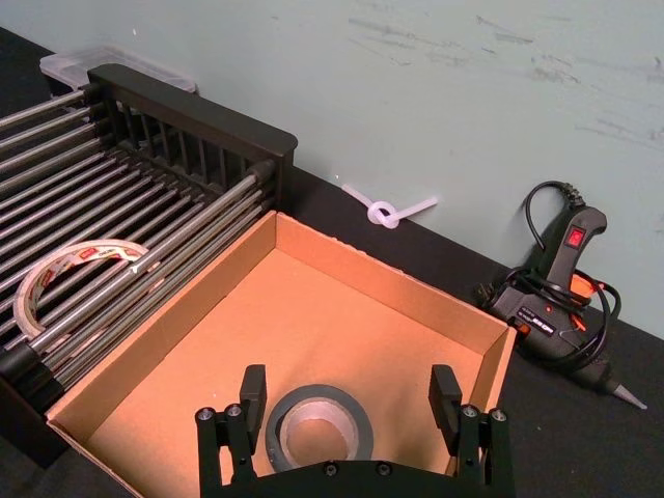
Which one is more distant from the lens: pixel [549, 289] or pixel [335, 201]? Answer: pixel [335, 201]
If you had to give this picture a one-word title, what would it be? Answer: Tapes
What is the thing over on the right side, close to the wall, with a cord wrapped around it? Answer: It is a black tool with a red switch and a pointed metal nozzle, which looks like a hot glue gun.
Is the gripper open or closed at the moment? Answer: It is open.
